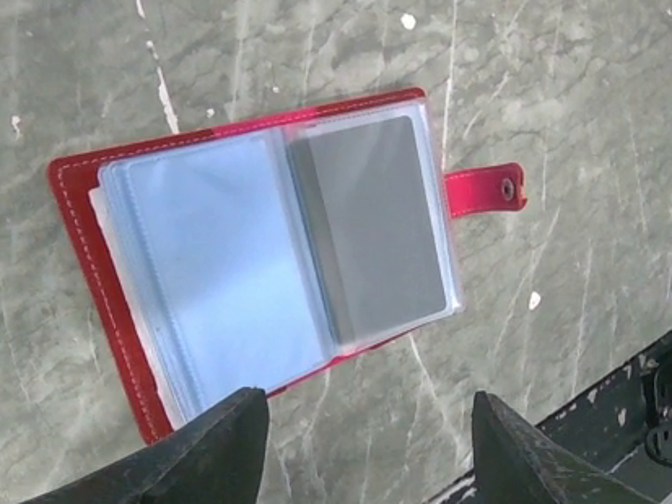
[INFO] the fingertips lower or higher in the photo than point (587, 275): lower
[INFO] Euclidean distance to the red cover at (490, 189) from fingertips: 16.9 centimeters
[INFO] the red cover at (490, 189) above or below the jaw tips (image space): above
